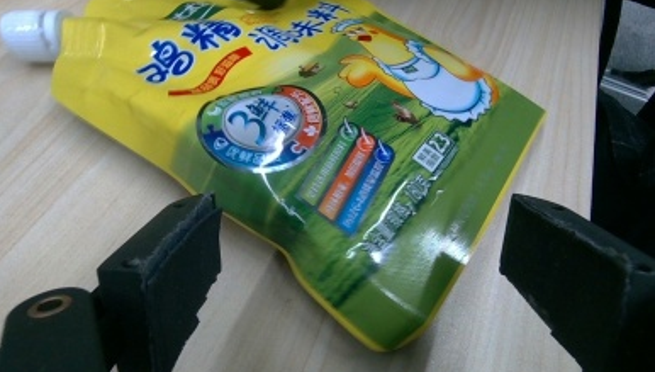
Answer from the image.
| dist the white cap seen at column 29, row 33 to point column 377, row 87 | 14.0 cm |
| 3D dist point column 75, row 89 to point column 448, row 4 | 19.5 cm |
| point column 630, row 146 ↔ point column 445, row 340 distance | 22.2 cm |
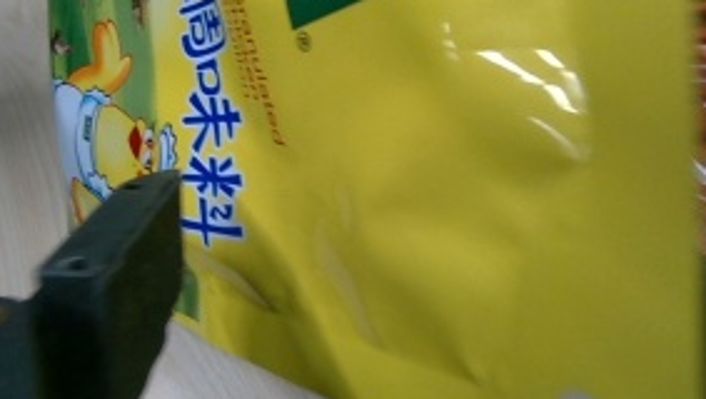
| dist point column 51, row 362 to point column 101, row 290 | 1.4 cm |
| 3D dist point column 38, row 68 to point column 13, row 16 | 9.2 cm |
| point column 103, row 230 ↔ point column 133, row 310 distance | 1.4 cm |
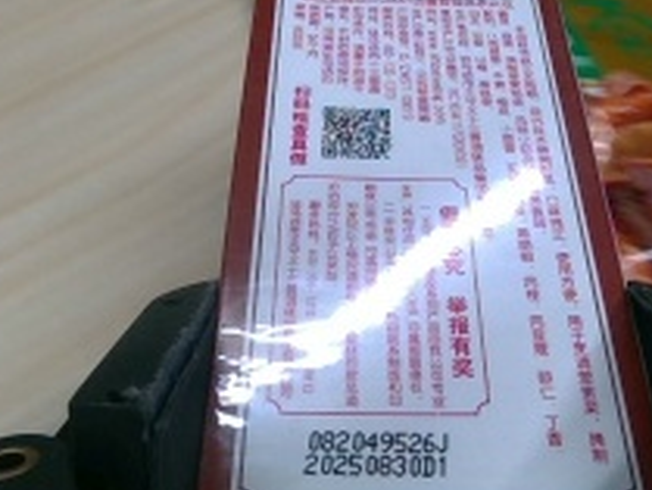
| dist point column 148, row 429 to the box seen at column 428, row 248 | 4.3 cm |
| 3D dist point column 538, row 466 to point column 207, row 70 | 18.3 cm |
| point column 510, row 57 ↔ point column 23, row 316 distance | 13.3 cm |
